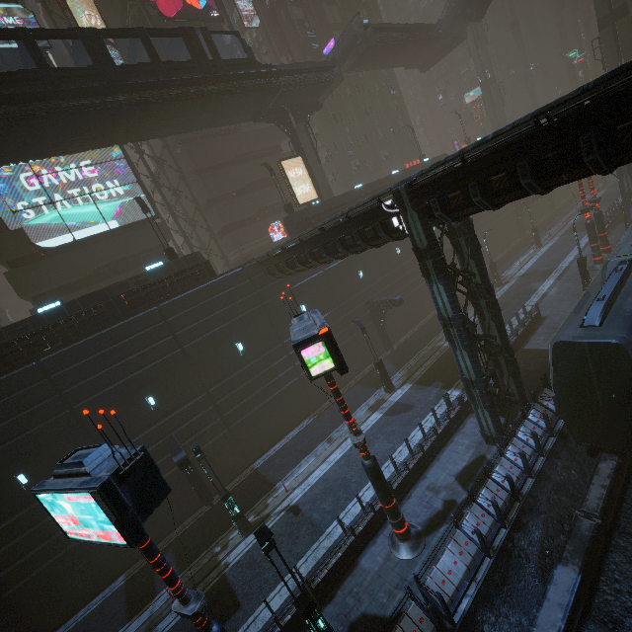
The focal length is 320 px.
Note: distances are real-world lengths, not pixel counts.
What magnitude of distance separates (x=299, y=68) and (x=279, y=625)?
33151 mm

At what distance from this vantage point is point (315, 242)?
16016 mm

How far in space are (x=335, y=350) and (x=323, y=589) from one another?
30.2 feet

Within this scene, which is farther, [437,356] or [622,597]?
[437,356]

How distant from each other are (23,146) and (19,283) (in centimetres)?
1016

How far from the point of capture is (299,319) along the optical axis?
393 inches

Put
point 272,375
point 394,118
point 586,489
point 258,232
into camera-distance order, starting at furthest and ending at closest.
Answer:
point 394,118 → point 258,232 → point 272,375 → point 586,489

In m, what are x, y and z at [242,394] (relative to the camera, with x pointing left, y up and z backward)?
(4.87, -5.19, -20.91)

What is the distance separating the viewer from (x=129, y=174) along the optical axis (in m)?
27.1

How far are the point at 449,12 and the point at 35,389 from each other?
51.2 metres

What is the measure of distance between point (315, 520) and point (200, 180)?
29995mm

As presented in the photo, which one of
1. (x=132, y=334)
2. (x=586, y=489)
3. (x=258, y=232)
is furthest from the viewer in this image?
(x=258, y=232)

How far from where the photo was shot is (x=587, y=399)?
38.3 feet

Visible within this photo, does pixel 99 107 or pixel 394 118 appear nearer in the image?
pixel 99 107

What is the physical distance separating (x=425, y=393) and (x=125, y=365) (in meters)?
17.8

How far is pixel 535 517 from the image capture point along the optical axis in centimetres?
1137

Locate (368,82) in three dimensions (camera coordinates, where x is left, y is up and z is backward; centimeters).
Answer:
(-752, 3323, -4497)

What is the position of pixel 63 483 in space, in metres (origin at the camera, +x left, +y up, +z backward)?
(5.11, -3.39, -6.39)

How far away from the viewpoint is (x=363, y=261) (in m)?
27.7

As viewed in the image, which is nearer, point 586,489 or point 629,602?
point 629,602

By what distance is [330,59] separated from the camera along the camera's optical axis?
27.4m

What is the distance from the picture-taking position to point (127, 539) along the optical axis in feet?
19.7

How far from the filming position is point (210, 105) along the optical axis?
22.8m
